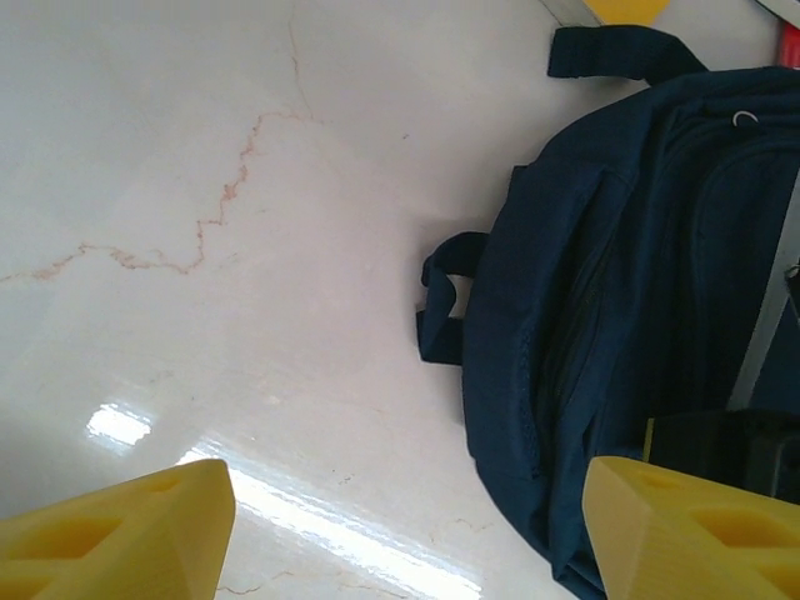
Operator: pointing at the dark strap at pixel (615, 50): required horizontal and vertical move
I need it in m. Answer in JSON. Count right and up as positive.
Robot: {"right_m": 0.110, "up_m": 0.074}
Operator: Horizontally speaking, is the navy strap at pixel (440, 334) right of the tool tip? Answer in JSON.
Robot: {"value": true}
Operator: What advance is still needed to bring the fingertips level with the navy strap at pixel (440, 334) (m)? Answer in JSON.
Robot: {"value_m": 0.157}
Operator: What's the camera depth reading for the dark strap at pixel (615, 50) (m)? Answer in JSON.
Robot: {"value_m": 0.259}
